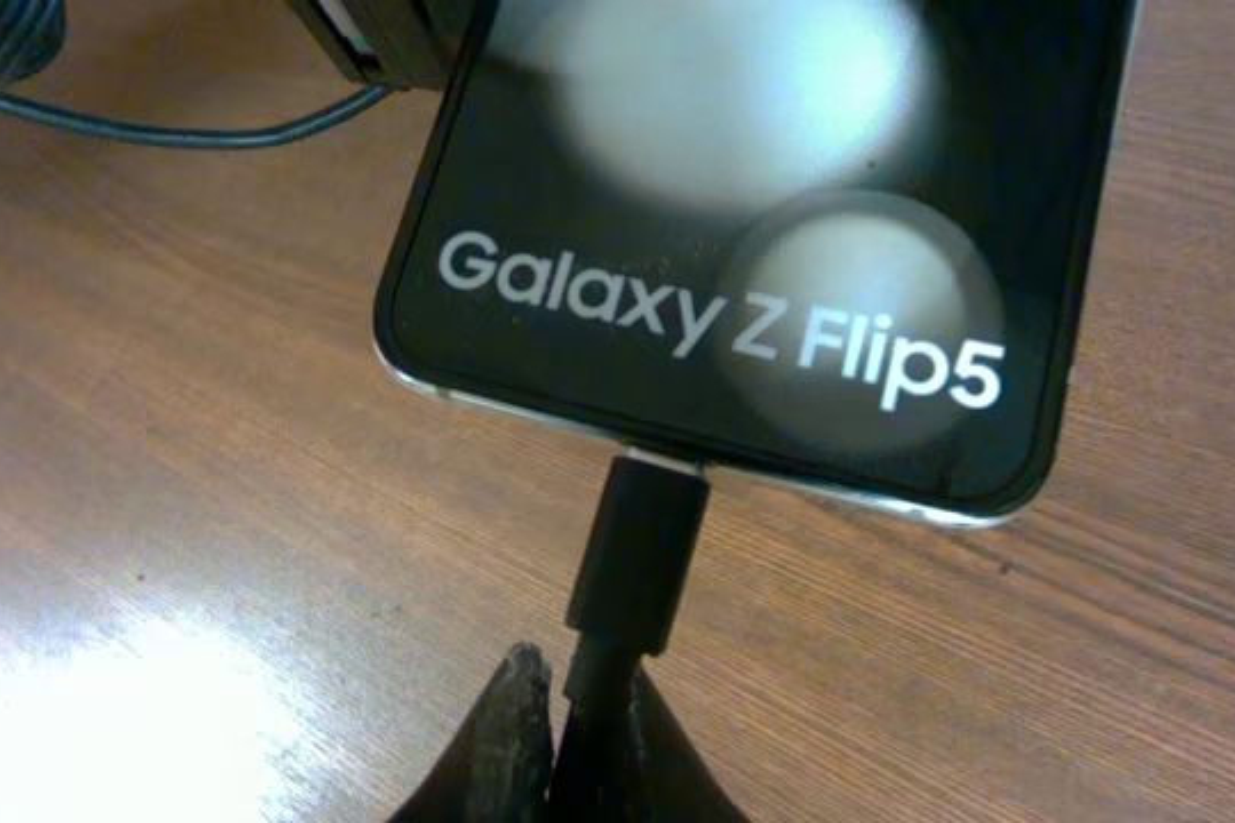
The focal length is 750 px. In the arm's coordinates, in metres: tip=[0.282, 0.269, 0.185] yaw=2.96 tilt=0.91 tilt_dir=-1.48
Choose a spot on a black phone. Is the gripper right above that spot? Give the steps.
Black phone: at (739, 261)
Going straight down, the gripper lands at: (755, 730)
Offset right in the picture: about 0.027 m (measured parallel to the ground, though from here the point appears left of the landing spot)
Offset up in the picture: about 0.039 m
Picture right, in the arm's axes = (cos(yaw), sin(yaw)) = (cos(2.96), sin(2.96)) = (-0.984, 0.181)
Picture up, in the arm's axes = (-sin(yaw), cos(yaw)) = (-0.181, -0.984)
Move = offset right * picture right + offset up * picture up = 0.027 * (-0.984, 0.181) + 0.039 * (-0.181, -0.984) = (-0.034, -0.033) m
Target = tip + move = (0.282, 0.269) + (-0.034, -0.033) = (0.248, 0.236) m
Distance to move = sqrt((-0.034)^2 + (-0.033)^2) = 0.047 m
Lined up (within 0.02 m)? 0.047 >= 0.02, so no
